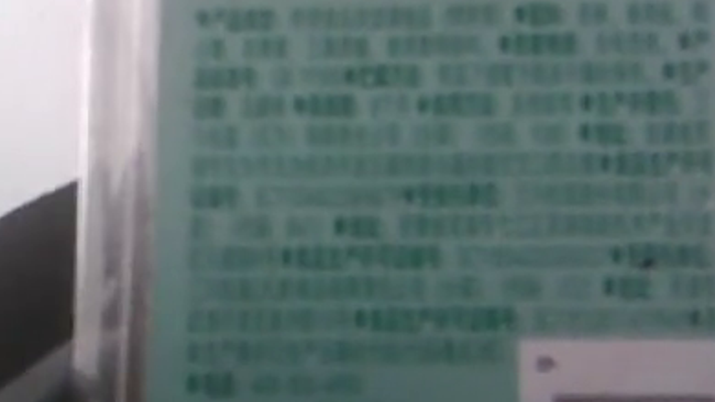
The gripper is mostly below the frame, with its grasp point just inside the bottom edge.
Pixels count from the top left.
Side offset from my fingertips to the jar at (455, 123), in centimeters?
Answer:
Right by 0.2 cm.
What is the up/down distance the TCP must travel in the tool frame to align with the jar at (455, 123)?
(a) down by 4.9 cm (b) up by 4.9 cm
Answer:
b
